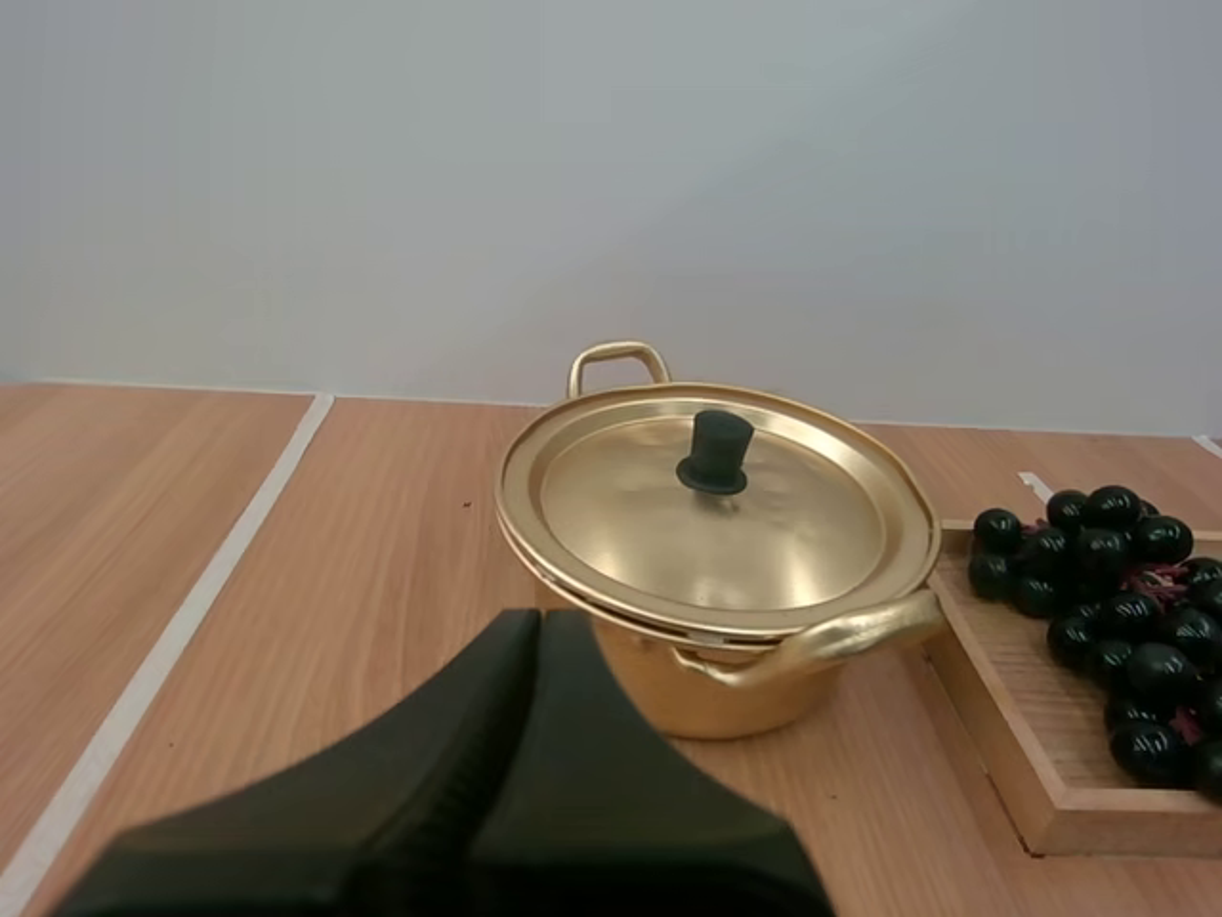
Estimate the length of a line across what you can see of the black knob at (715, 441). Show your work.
Physical size ~ 3.2 cm
Edges: (708, 492), (721, 409)
Size in pixels = sqrt((721 - 708)**2 + (492 - 409)**2) = 84 px
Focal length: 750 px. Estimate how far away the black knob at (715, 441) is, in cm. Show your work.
Distance = focal length * physical size / size in pixels = 750 * 3.2 / 84 = 28.6 cm
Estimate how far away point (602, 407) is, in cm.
34.2
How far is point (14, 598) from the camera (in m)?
0.313
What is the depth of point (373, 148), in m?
0.409
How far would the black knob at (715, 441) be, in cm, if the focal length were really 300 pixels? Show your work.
Distance = focal length * physical size / size in pixels = 300 * 3.2 / 84 = 11.4 cm
